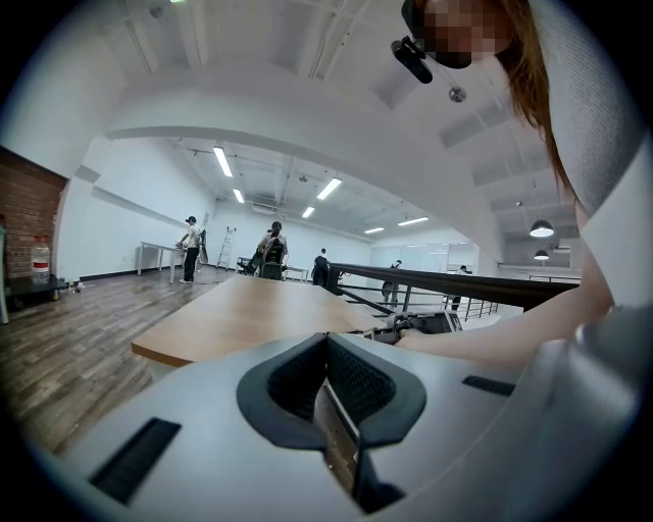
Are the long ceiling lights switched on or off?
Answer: The long ceiling lights are switched on.
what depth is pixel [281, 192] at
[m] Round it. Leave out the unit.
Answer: 5.6
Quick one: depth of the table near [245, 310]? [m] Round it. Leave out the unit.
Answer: 0.5
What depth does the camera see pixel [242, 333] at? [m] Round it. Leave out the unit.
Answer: 0.4
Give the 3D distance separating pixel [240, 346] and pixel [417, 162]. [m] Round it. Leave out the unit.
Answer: 3.1
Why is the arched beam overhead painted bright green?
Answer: The arched beam isn't green; it is white.
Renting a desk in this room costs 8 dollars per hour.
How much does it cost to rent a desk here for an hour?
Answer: It costs 8 dollars per hour to rent a desk here.
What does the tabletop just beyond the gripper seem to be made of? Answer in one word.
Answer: Wood
